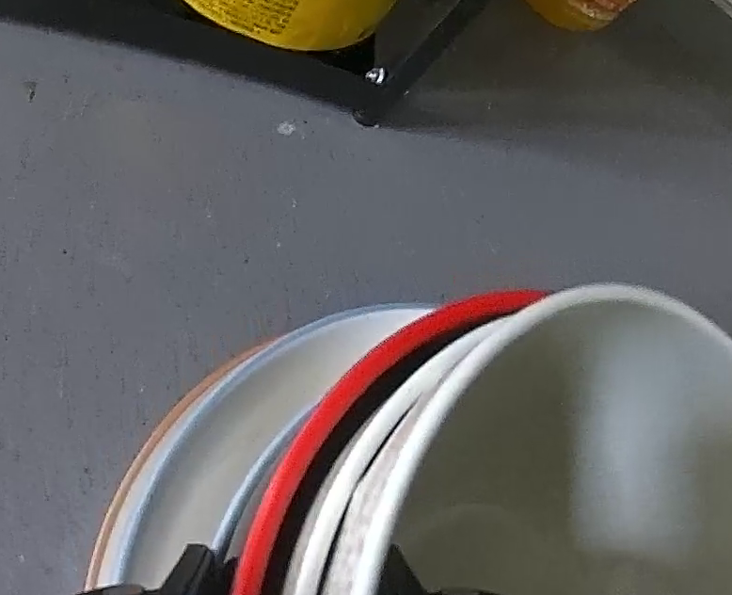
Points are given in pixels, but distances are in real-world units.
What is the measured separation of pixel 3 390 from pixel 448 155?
209 millimetres

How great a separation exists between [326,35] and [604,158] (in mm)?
190

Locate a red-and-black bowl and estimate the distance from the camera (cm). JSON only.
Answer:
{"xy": [308, 464], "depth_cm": 11.7}

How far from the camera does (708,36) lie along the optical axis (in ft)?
1.518

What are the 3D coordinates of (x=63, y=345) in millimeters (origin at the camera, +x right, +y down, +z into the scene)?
(-96, 14, 210)

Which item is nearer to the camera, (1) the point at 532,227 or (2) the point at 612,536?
(2) the point at 612,536

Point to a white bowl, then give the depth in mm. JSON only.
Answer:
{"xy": [609, 483], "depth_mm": 185}

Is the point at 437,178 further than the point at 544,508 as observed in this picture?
Yes

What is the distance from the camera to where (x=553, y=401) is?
0.177 meters

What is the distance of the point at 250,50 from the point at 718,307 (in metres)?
0.302

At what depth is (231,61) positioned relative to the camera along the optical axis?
261 mm

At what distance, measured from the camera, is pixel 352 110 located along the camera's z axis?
294 millimetres

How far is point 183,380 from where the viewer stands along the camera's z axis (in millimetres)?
225

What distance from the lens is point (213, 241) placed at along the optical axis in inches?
9.67

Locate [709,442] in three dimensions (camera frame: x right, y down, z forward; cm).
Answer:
(9.2, 3.5, 16.9)

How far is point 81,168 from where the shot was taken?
0.231 metres

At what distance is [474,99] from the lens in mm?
333

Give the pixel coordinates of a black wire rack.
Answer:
(402,50)

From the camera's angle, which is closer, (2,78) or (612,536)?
(612,536)

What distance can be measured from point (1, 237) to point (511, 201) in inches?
8.61
